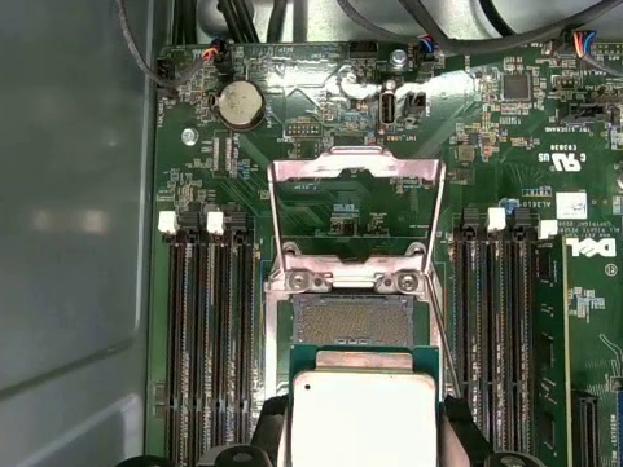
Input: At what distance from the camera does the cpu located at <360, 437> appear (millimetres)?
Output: Its depth is about 148 mm.
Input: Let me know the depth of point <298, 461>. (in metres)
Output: 0.149 m from the camera.
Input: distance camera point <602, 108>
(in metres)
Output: It's about 0.212 m away.
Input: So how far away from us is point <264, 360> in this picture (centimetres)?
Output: 22.4 cm or so.
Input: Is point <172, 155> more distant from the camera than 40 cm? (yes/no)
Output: No
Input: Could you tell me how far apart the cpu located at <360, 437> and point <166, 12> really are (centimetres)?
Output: Looks like 21.4 cm.
